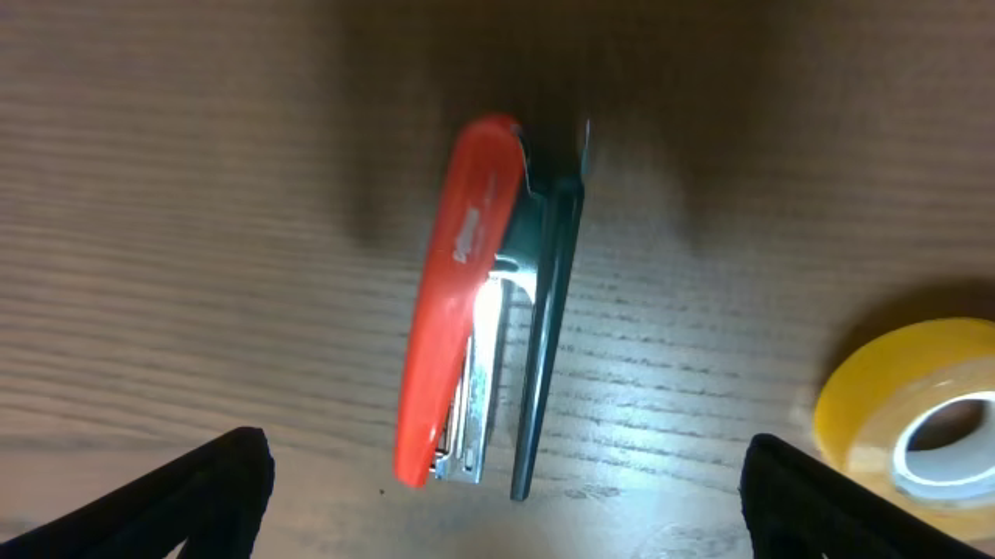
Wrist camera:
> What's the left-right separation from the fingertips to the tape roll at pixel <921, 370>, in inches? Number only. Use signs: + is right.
4.0
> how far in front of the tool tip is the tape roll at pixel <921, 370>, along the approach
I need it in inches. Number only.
1.1
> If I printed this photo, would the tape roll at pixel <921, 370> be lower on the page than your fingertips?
no
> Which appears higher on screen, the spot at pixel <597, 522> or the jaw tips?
the jaw tips
